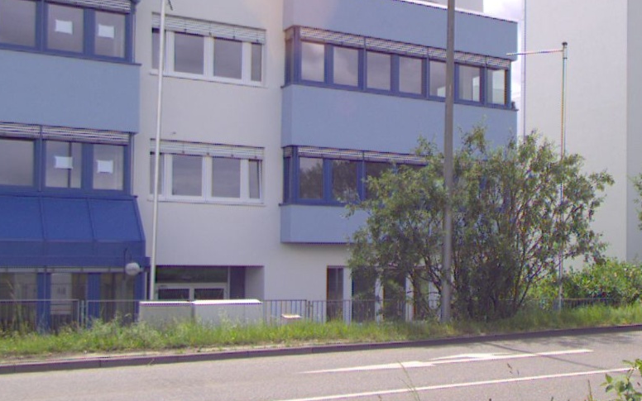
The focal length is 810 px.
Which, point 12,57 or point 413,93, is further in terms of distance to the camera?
point 413,93

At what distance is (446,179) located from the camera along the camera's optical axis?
1605cm

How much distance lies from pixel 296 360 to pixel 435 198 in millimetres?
5010

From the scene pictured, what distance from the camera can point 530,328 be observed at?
546 inches

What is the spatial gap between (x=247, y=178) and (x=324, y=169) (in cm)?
379

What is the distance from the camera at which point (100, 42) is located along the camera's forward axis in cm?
2358

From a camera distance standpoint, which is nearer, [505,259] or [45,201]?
[505,259]

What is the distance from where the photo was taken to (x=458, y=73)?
3024cm

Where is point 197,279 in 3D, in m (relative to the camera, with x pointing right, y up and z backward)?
(-4.05, -2.48, -27.01)

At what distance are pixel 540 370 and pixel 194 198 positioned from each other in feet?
56.6

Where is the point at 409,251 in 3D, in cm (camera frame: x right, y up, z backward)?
(150, -84, -1376)

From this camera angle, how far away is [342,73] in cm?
3256

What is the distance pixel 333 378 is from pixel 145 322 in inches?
169

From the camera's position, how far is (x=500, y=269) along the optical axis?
15494 millimetres

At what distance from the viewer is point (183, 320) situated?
12470 mm

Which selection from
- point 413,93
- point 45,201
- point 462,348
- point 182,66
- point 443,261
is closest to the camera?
point 462,348

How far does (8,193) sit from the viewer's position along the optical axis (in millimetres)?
22052

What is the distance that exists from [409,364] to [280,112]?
17.2m

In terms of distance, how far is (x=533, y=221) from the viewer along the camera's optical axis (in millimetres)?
16604

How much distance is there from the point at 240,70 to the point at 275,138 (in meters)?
2.32

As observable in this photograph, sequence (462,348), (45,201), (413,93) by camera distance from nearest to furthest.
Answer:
1. (462,348)
2. (45,201)
3. (413,93)

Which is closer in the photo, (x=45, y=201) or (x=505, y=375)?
(x=505, y=375)

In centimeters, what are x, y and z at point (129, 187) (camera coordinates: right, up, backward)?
(-561, 37, -2443)
